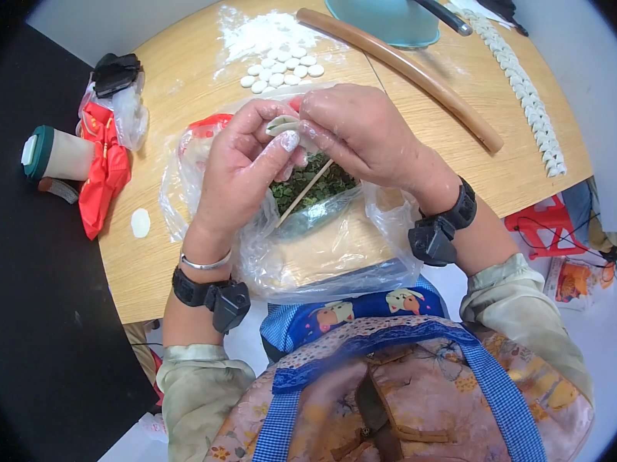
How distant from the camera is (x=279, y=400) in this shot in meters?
0.189

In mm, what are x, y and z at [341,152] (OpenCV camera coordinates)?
(25, -60, 175)

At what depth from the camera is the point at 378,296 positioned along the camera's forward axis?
1.252ft

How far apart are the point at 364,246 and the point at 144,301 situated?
37.0 cm

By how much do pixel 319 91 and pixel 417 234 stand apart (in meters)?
0.157

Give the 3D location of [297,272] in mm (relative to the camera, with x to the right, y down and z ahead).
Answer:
(-14, 53, 299)

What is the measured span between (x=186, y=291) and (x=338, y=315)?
0.239 meters

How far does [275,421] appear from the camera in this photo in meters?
0.163

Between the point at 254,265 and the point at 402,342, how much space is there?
183mm

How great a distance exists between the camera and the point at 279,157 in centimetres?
17.7

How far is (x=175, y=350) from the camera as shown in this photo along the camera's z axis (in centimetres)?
24.4

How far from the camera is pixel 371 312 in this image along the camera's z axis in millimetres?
355

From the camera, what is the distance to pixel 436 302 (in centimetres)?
39.0

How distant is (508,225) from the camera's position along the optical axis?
3.179 feet

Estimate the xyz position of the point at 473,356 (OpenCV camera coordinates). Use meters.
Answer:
(0.156, 0.118, 0.161)

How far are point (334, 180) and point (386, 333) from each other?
18.4 centimetres

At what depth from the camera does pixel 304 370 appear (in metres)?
0.228
